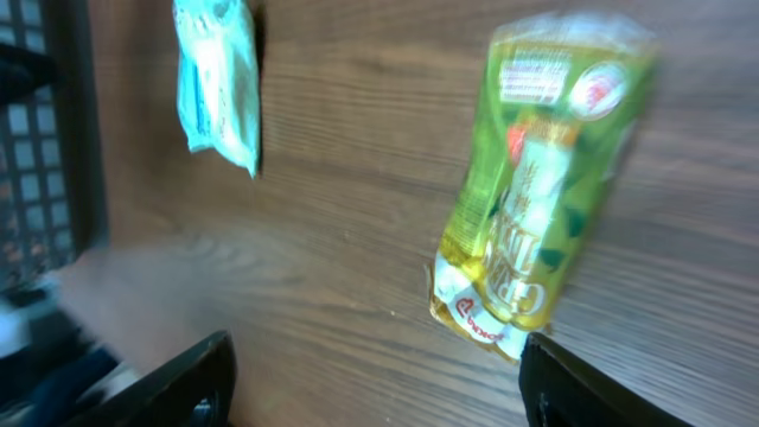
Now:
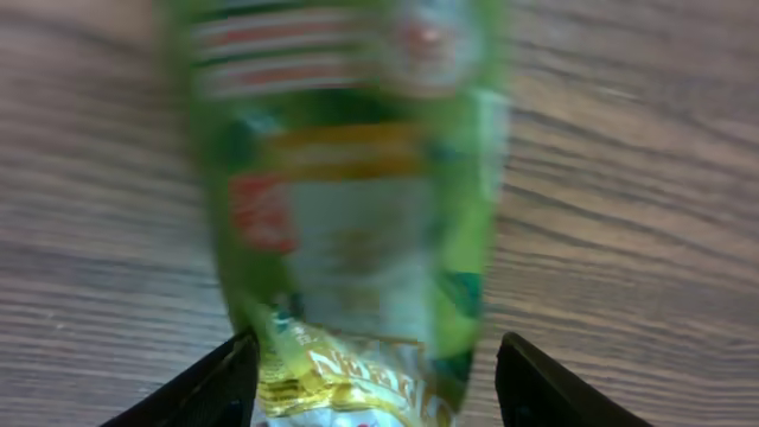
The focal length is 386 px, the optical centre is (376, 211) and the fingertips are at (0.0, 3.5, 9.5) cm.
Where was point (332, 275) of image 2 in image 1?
[520, 185]
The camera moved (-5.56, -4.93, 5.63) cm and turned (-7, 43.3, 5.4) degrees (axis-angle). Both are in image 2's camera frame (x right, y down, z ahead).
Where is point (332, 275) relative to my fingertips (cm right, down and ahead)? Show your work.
Same point in image 1: (520, 185)
Lens distortion: small
Without the rotation = (520, 185) rotated by (7, -43.3, -5.4) degrees = (207, 134)
Disparity in y = 134 - 275 = -141 px
Pixels from centre = 134 - 211 = -77 px
Depth = (focal length × move down - pixels from centre × move ahead) / disparity = (386 × (-4.93) - (-77) × 5.63) / (-141) = (-1902.98 - (-433.51)) / (-141) = -1469.47 / (-141) = 10.4 cm
Right of the camera = (x - centre x) × depth / focal length = (332 - 376) × 10.4 / 386 = -1.2 cm
Down from the camera = (y - centre y) × depth / focal length = (275 - 211) × 10.4 / 386 = 1.7 cm
From the fingertips = (right, down, depth) - fingertips = (-1.2, 1.7, 10.4) - (0.0, 3.5, 9.5) = (-1.2, -1.8, 0.9) cm
Would closing now pinch that exact spot? no
